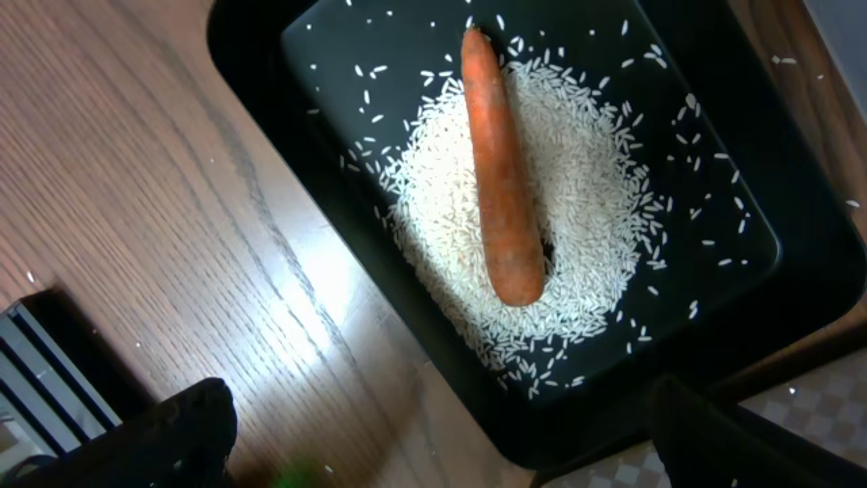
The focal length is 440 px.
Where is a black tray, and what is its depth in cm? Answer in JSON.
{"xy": [787, 293], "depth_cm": 21.8}
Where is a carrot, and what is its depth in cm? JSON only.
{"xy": [510, 229], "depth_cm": 20.6}
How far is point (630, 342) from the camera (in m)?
0.240
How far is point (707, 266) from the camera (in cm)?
22.9
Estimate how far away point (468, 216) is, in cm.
23.3
